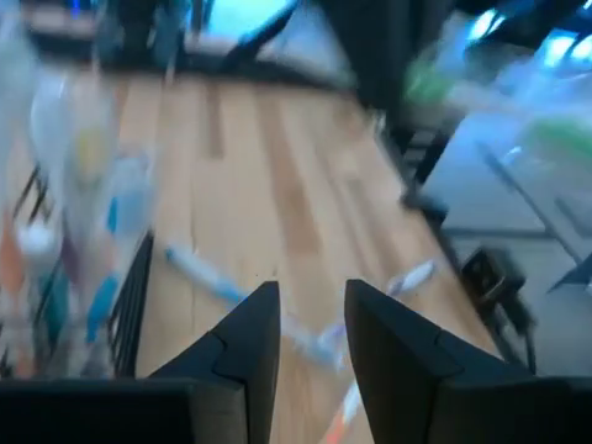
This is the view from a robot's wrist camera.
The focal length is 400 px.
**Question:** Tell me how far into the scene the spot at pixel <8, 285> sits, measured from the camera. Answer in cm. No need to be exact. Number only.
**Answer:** 21

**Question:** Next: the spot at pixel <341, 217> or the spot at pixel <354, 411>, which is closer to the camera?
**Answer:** spot at pixel <354, 411>

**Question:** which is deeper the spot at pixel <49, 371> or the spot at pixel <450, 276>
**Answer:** spot at pixel <450, 276>

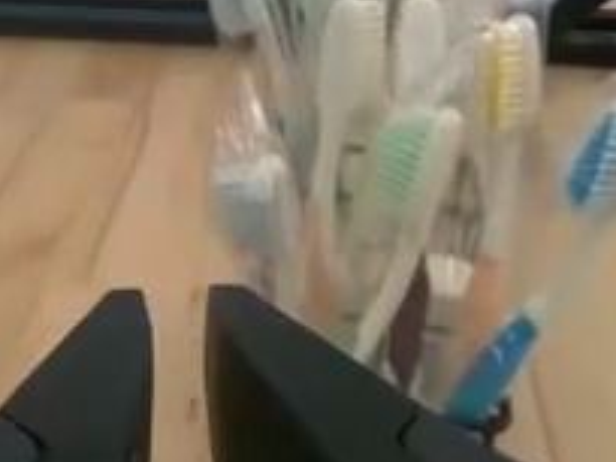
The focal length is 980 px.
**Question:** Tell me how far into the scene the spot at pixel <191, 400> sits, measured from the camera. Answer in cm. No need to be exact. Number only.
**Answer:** 41

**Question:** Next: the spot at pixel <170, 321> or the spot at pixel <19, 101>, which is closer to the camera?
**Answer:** spot at pixel <170, 321>

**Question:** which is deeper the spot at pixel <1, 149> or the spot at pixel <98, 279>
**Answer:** spot at pixel <1, 149>

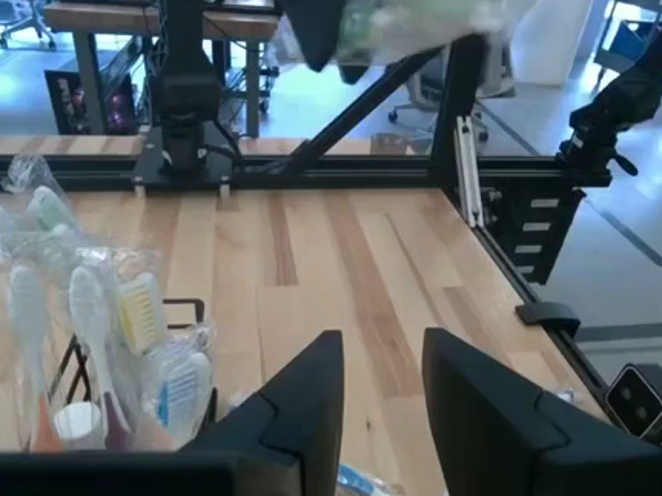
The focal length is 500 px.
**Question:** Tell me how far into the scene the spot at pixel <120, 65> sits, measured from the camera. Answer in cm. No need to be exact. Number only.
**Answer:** 222

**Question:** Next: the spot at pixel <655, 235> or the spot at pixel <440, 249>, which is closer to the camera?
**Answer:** spot at pixel <440, 249>

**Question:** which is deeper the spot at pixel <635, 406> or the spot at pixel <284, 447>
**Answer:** spot at pixel <635, 406>

